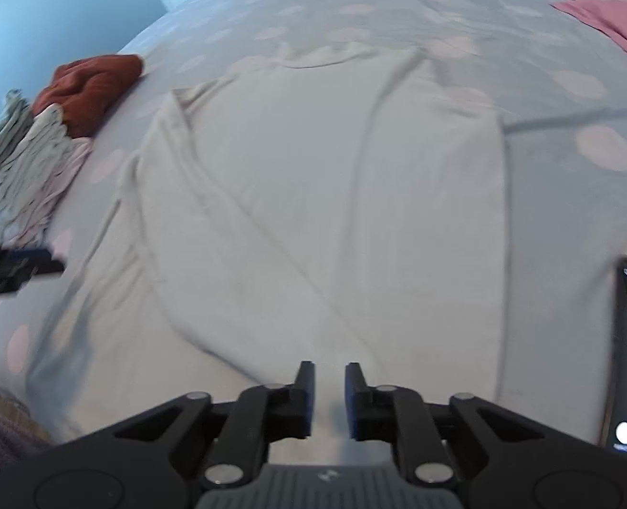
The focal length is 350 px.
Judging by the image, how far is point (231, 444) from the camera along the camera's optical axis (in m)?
0.064

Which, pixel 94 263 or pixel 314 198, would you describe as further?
pixel 94 263

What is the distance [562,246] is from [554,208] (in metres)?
0.038

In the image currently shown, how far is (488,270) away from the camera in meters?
0.228

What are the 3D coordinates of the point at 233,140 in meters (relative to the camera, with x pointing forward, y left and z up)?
(0.409, 0.097, 0.137)

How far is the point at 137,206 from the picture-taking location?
395 millimetres

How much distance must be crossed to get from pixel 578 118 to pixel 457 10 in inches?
15.01

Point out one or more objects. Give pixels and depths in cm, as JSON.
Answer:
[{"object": "rust-red garment", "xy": [88, 85], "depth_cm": 57.7}, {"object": "bed", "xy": [575, 204], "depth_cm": 23.8}, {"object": "folded sleeve", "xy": [222, 232], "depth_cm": 32.4}]

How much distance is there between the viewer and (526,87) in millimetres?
336

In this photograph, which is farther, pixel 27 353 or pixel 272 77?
pixel 272 77

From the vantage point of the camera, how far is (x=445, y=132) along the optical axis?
0.319 metres

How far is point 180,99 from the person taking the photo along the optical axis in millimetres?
535

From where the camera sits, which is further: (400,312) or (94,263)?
(94,263)

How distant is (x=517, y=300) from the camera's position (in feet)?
0.702

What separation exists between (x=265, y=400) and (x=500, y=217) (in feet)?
0.776

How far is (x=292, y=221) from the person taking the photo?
1.000ft

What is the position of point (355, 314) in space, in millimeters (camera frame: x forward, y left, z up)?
(240, -29, -41)

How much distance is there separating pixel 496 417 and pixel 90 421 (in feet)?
1.081
